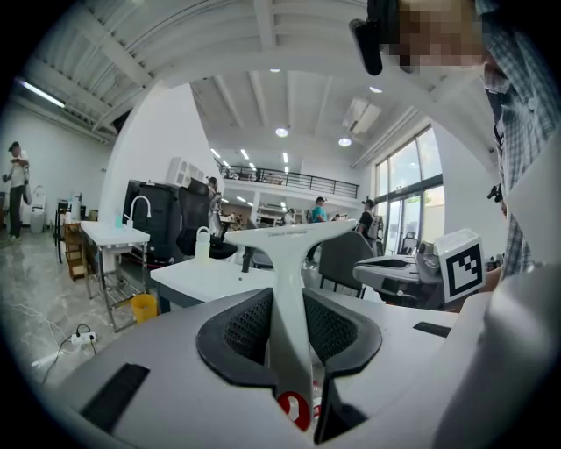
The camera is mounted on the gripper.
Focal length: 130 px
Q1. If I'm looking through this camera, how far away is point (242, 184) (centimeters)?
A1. 595.8 cm.

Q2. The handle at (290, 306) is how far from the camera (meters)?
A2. 0.087 m.

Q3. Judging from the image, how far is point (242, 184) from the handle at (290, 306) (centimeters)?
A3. 646.0 cm.

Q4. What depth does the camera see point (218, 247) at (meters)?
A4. 1.256 m.

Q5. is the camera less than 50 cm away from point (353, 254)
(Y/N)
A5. N.

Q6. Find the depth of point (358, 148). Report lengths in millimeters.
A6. 5450 mm.

